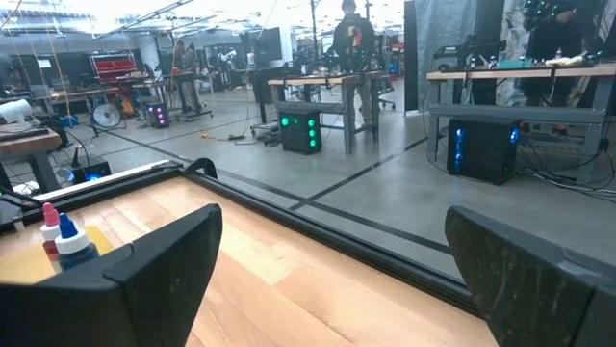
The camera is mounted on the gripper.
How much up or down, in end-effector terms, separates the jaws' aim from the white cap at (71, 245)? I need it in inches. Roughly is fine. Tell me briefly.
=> The white cap at (71, 245) is 5 inches down.
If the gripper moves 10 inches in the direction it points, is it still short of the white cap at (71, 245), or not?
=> no
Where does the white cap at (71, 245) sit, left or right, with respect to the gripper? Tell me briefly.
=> Left, judging by the image.
